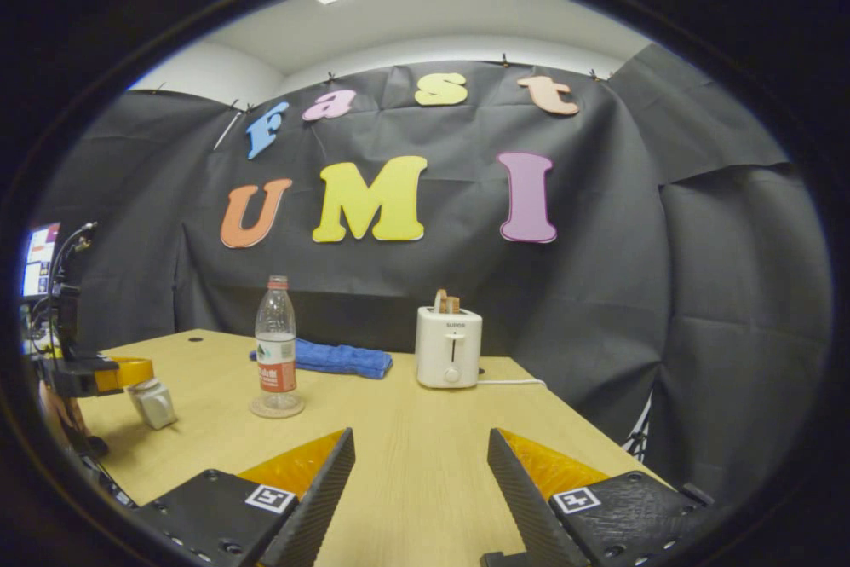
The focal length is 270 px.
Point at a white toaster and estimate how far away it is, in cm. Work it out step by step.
Position in the image: (449, 346)
Edges: (415, 345), (479, 350)
Apparent size = √((479 − 415)² + (350 − 345)²) = 64 px
True size ≈ 13.0 cm
Depth = focal length × true size / apparent size = 270 × 13.0 / 64 = 54.8 cm
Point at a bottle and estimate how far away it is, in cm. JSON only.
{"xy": [276, 341], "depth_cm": 36.1}
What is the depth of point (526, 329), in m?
0.72
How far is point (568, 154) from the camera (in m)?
0.60
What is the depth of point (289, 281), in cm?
77.5
